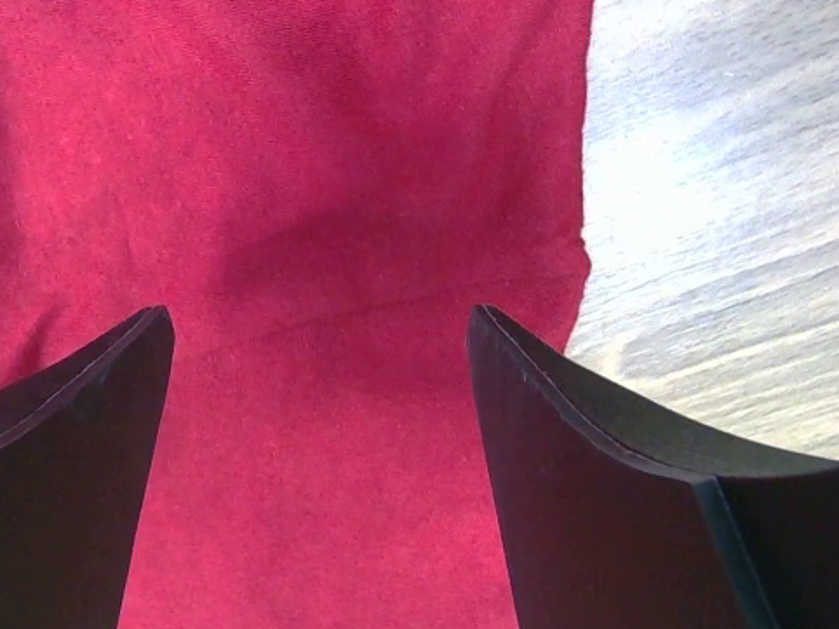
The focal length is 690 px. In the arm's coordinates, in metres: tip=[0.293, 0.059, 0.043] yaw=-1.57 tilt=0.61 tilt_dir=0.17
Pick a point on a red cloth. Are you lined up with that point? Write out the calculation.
Red cloth: pixel (241, 72)
Where the gripper would land if it went straight down: (333, 279)
Gap right in the image ≈ -0.021 m
Gap up in the image ≈ 0.053 m
Image right, in the arm's axes = (cos(yaw), sin(yaw)) = (cos(-1.57), sin(-1.57)) = (0.001, -1.000)
Image up, in the arm's axes = (-sin(yaw), cos(yaw)) = (1.000, 0.001)
Move = gap right * image right + gap up * image up = -0.021 * (0.001, -1.000) + 0.053 * (1.000, 0.001) = (0.053, 0.021) m
New position = tip + move = (0.293, 0.059) + (0.053, 0.021) = (0.346, 0.080) m
Distance to move = sqrt(0.053^2 + 0.021^2) = 0.057 m
Lined up (within 0.02 m)? 0.057 >= 0.02, so no
